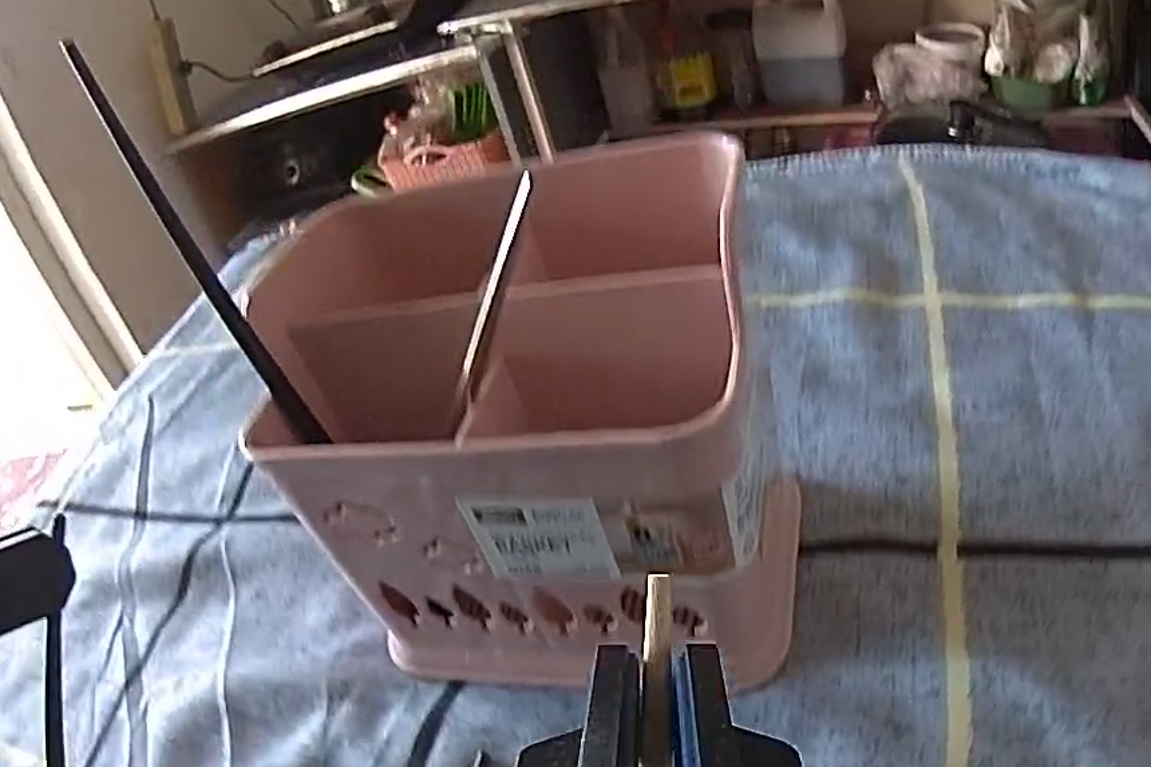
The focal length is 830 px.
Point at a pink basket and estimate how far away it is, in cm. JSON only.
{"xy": [610, 451], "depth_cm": 19.1}
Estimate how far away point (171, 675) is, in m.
0.306
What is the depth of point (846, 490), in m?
0.301
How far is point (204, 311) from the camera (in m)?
0.574
